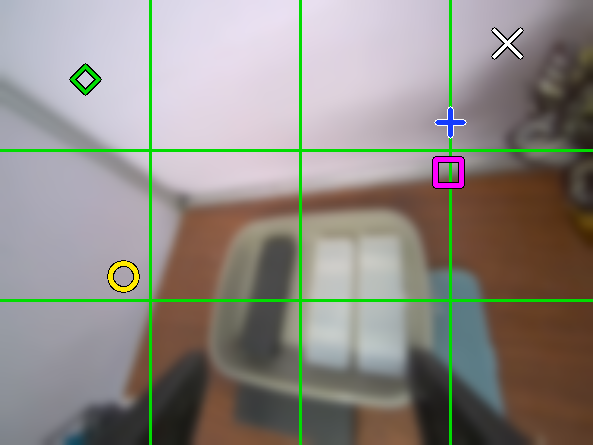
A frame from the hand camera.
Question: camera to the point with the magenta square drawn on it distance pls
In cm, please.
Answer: Approximately 46.2 centimetres.

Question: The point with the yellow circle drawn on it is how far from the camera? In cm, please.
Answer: Approximately 62.4 centimetres.

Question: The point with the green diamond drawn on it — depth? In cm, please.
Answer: Approximately 40.9 centimetres.

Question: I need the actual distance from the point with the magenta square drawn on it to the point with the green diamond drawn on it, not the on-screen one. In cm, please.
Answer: Approximately 64.4 centimetres.

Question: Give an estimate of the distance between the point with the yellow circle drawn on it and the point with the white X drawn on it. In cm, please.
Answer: Approximately 82.5 centimetres.

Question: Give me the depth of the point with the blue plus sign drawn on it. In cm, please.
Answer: Approximately 39.6 centimetres.

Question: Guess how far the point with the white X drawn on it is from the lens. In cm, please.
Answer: Approximately 29.2 centimetres.

